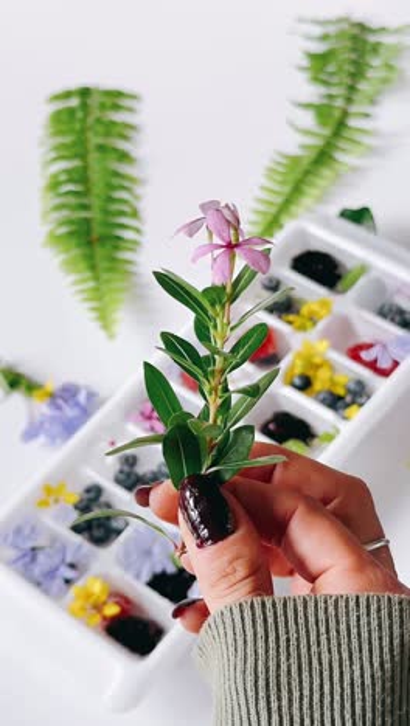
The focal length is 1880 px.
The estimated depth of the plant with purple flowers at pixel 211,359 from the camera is 65 cm.
